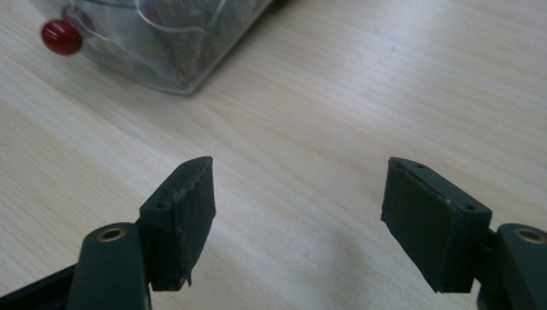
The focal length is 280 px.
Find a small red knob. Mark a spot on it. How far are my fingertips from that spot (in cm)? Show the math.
Where the fingertips would meet: pixel (295, 171), depth: about 11.2 cm
Small red knob: pixel (61, 36), depth: about 13.9 cm
Forward = object depth - fingertip depth = 13.9 - 11.2 = 2.7 cm
Right of the fingertips: about -11.5 cm
Down from the fingertips: about -6.5 cm
Straight-line distance = sqrt(forward^2 + right^2 + down^2) = sqrt(2.7^2 + (-11.5)^2 + (-6.5)^2) = 13.5 cm
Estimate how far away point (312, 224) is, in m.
0.129
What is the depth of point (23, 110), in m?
0.158
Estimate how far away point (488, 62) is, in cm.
19.4
